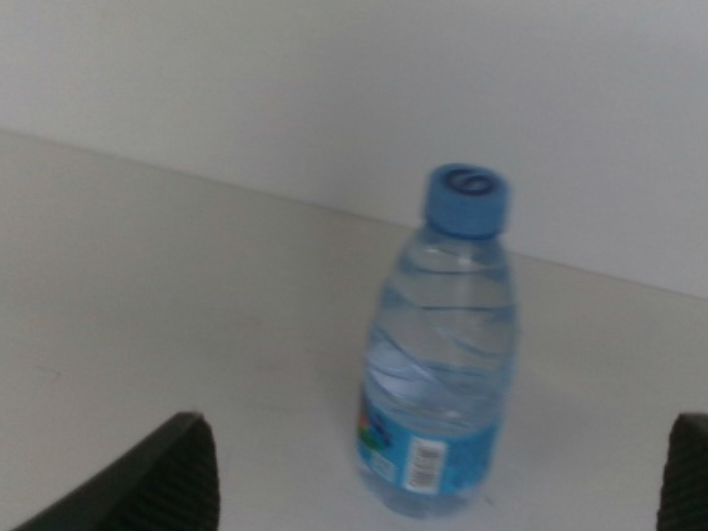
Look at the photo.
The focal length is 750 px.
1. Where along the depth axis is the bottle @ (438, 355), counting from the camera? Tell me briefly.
Roughly 12 inches from the viewpoint.
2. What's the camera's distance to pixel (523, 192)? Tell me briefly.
Looks like 19 inches.
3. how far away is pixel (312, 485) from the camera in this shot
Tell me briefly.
Estimated at 14 inches.
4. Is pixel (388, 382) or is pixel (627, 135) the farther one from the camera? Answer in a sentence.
My answer is pixel (627, 135).
